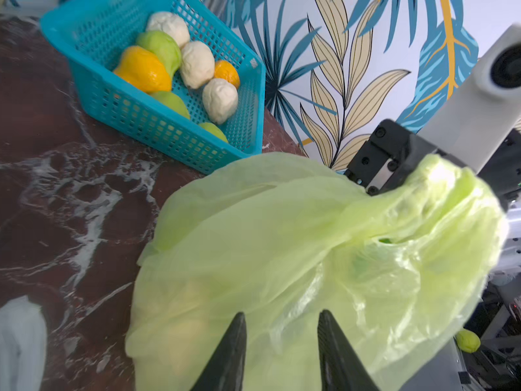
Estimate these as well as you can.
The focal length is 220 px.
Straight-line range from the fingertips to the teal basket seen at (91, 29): 0.385 meters.
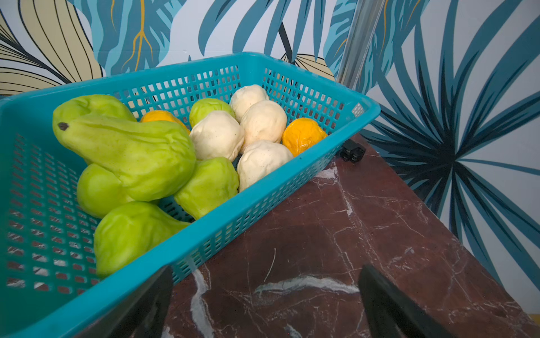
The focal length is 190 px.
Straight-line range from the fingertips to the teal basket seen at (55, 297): 0.134 meters.
